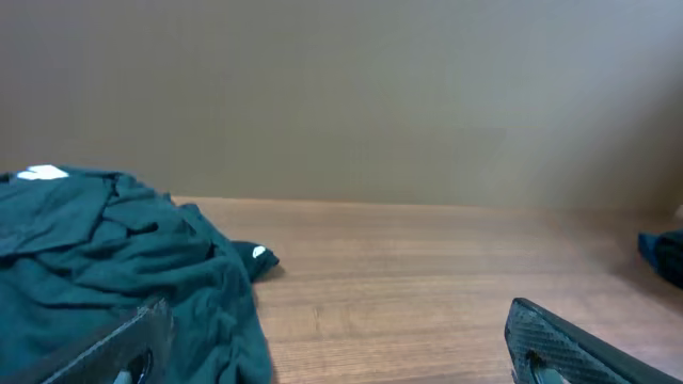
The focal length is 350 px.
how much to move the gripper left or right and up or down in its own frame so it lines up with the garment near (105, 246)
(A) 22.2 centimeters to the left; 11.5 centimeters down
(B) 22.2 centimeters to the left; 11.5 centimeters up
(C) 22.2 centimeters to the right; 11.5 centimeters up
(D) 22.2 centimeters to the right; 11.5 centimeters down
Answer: A
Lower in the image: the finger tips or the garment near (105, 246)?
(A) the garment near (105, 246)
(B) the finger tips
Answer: B
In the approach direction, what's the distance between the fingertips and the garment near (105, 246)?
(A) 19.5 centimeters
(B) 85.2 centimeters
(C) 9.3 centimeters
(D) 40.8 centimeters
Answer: A
